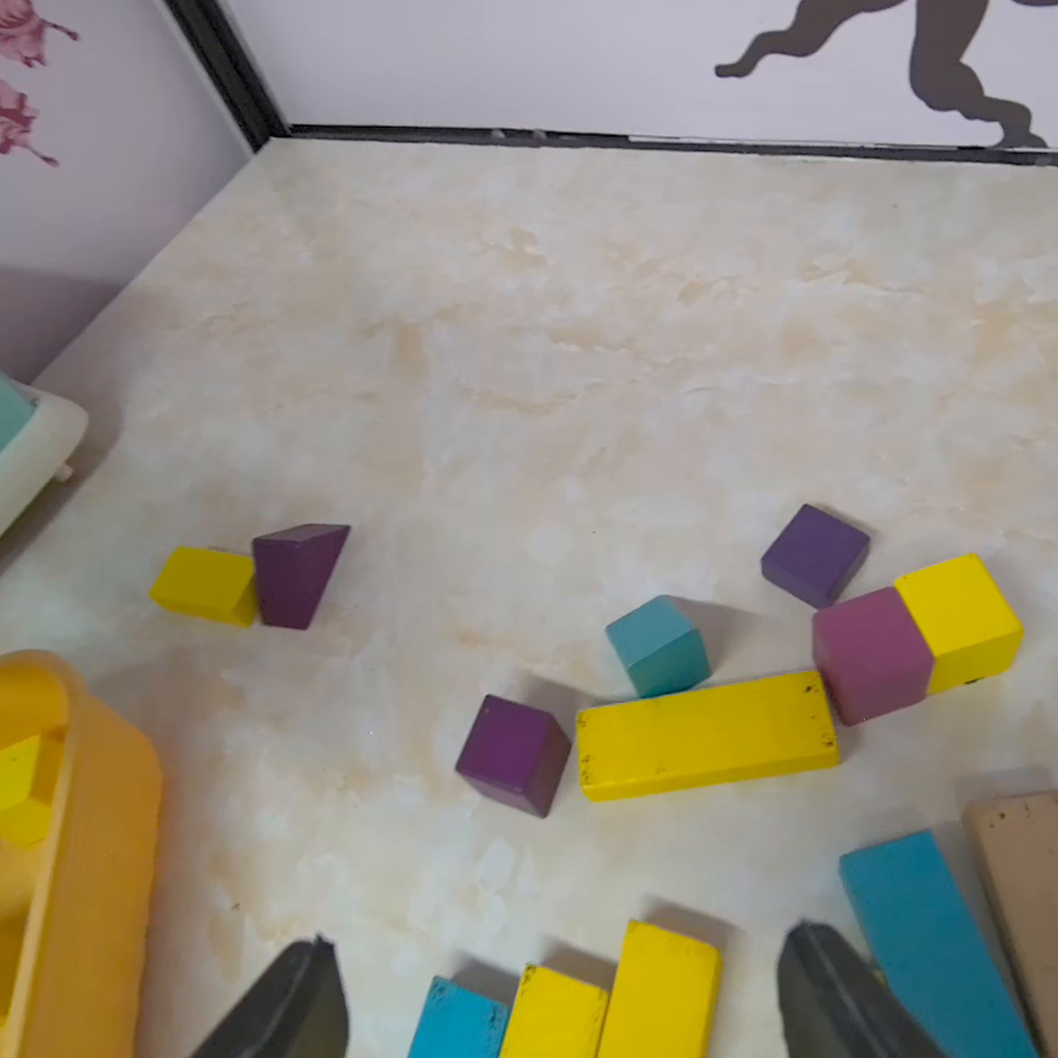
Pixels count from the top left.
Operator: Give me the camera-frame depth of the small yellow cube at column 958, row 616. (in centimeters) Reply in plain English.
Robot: The depth of the small yellow cube at column 958, row 616 is 24.5 centimeters.
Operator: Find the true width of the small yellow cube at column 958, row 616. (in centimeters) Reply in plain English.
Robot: Edge to edge, the small yellow cube at column 958, row 616 spans 2.9 centimeters.
